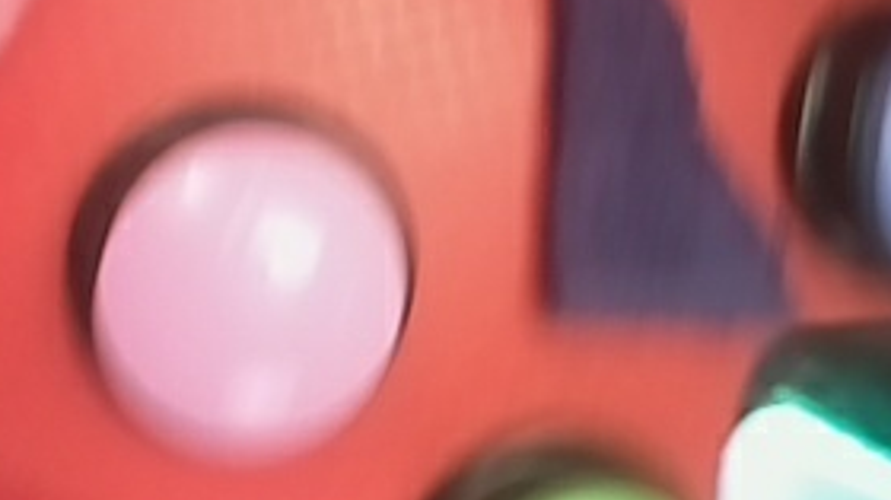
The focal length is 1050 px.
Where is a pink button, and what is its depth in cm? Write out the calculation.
Pixel: (252, 291)
Edge pixels: (198, 449), (304, 128)
Size in pixels = sqrt((304 - 198)^2 + (449 - 128)^2) = 338 px
Actual size ≈ 7.7 cm
Depth = focal length * actual size / size in pixels = 1050 * 7.7 / 338 = 23.9 cm
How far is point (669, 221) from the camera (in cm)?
27.6
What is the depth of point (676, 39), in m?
0.27
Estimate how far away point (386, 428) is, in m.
0.27
